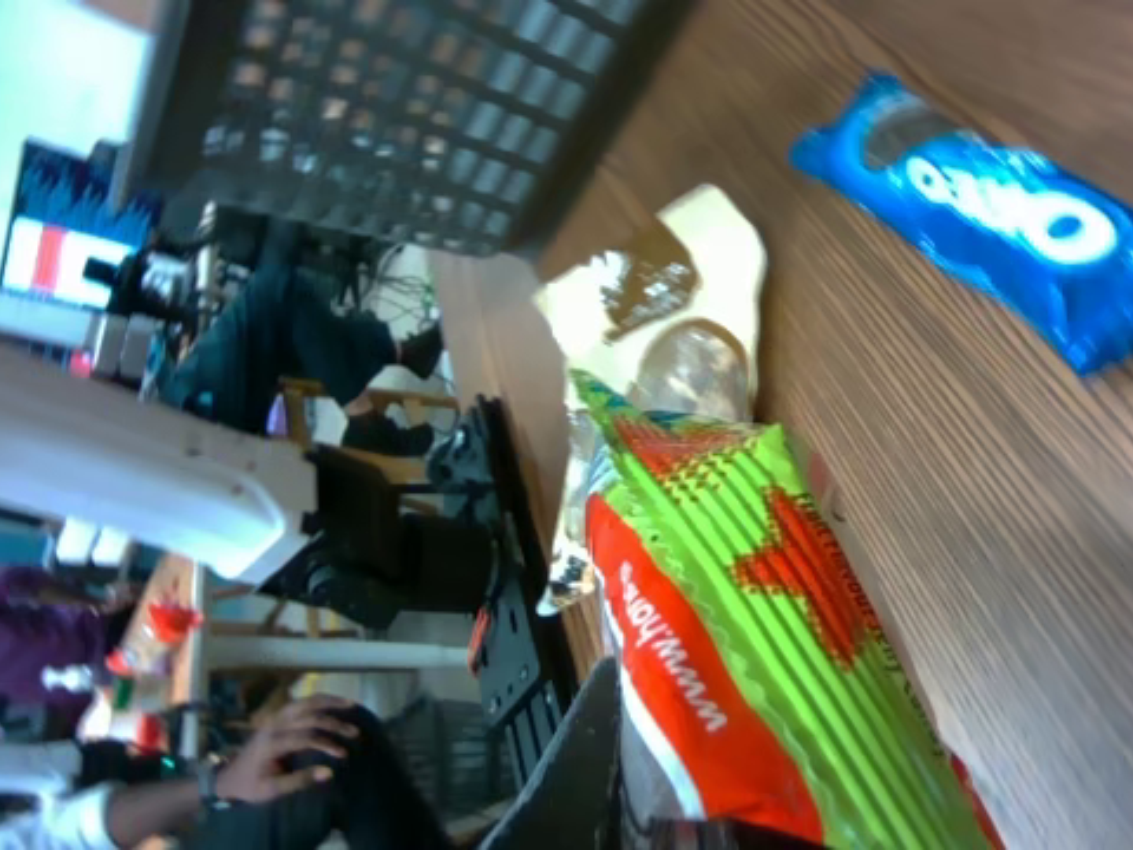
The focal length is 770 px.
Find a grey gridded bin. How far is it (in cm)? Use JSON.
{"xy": [378, 119], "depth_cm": 48.3}
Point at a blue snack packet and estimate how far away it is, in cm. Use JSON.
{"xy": [1103, 275], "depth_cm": 23.7}
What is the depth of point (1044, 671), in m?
0.258
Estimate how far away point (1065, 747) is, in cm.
24.8
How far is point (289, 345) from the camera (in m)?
1.804
